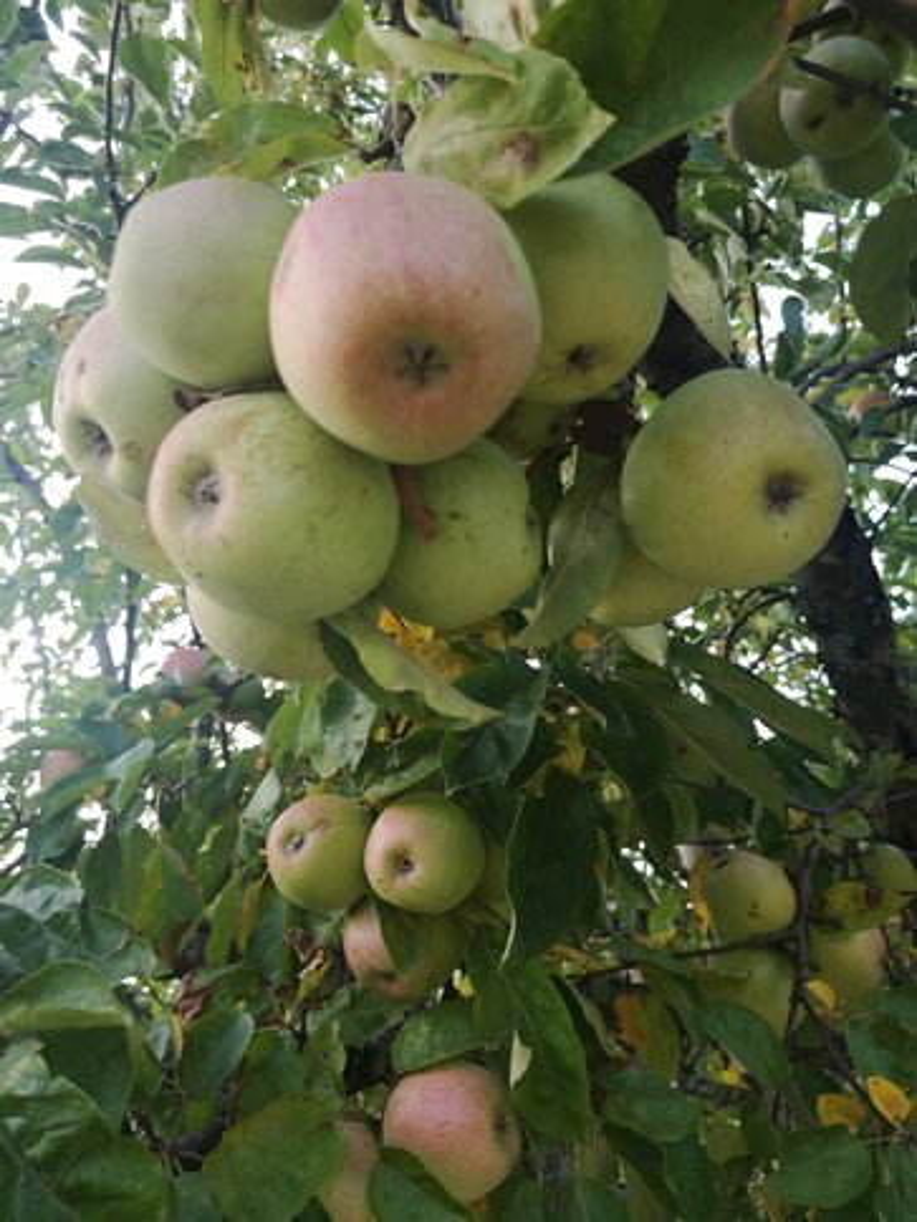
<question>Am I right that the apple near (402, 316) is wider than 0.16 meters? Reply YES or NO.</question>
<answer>NO</answer>
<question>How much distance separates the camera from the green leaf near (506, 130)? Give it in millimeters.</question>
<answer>462 millimeters</answer>
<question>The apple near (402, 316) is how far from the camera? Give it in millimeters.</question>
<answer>443 millimeters</answer>
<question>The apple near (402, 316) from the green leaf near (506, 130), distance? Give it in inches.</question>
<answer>2.4 inches</answer>
